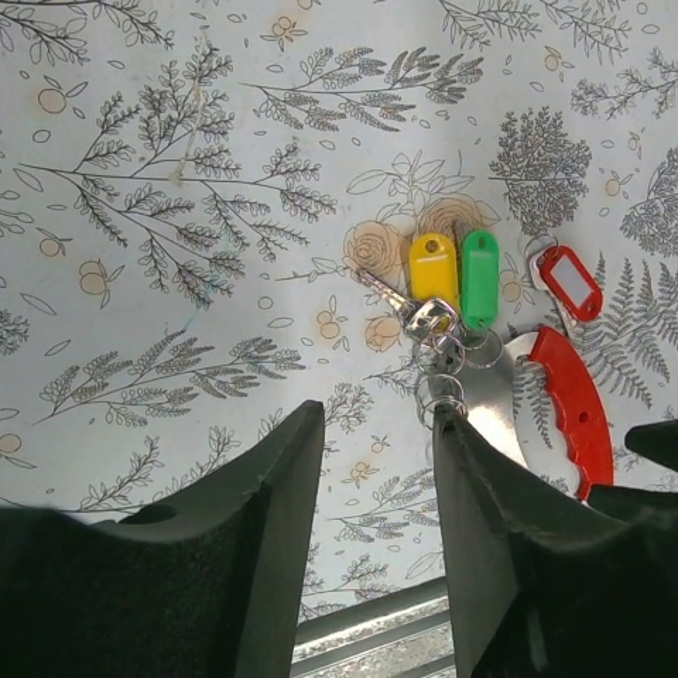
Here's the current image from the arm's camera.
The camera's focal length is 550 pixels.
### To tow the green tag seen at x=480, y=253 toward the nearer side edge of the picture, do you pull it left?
no

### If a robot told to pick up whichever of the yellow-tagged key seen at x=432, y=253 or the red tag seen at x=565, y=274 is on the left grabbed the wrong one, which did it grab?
the red tag

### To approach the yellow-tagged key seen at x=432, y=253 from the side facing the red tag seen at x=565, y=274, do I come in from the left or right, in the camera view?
right

